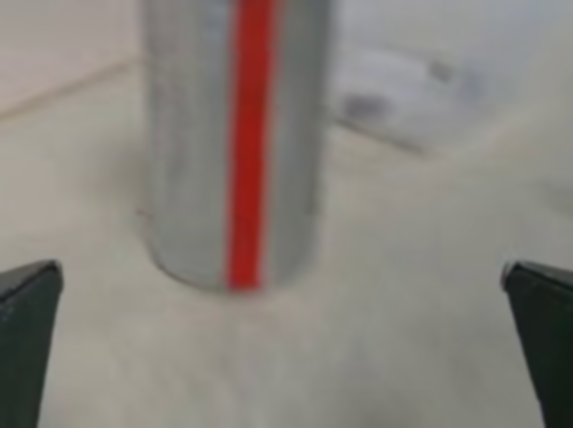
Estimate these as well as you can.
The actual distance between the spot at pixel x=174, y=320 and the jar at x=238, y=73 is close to 0.075 meters.
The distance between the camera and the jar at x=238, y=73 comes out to 0.170 meters.
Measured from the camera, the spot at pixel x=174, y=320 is 0.197 meters away.
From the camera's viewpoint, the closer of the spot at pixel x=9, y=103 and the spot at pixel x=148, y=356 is the spot at pixel x=148, y=356.
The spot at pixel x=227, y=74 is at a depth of 0.170 meters.
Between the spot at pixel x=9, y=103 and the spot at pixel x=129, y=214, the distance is 0.121 meters.
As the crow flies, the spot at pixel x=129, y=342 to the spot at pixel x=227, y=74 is 0.079 meters.
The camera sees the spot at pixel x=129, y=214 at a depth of 0.242 meters.
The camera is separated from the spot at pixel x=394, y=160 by 0.289 meters.
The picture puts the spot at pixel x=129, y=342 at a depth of 0.188 meters.
